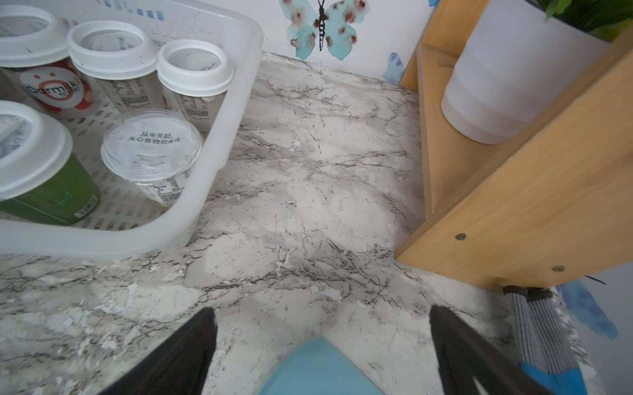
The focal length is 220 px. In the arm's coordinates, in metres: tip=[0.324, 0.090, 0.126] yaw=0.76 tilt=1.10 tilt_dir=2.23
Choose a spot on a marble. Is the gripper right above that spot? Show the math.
Marble: at (321, 309)
Where the gripper would land: (290, 344)
Offset right in the image: about 0.027 m
Offset up in the image: about 0.027 m
Image right, in the arm's axes = (cos(yaw), sin(yaw)) = (cos(0.76), sin(0.76)) = (0.725, 0.689)
Image up, in the arm's axes = (-sin(yaw), cos(yaw)) = (-0.689, 0.725)
Move = offset right * image right + offset up * image up = 0.027 * (0.725, 0.689) + 0.027 * (-0.689, 0.725) = (0.001, 0.038) m
Target = tip + move = (0.324, 0.090) + (0.001, 0.038) = (0.325, 0.128) m
Distance to move = sqrt(0.001^2 + 0.038^2) = 0.038 m
Lined up (within 0.02 m)? 0.038 >= 0.02, so no
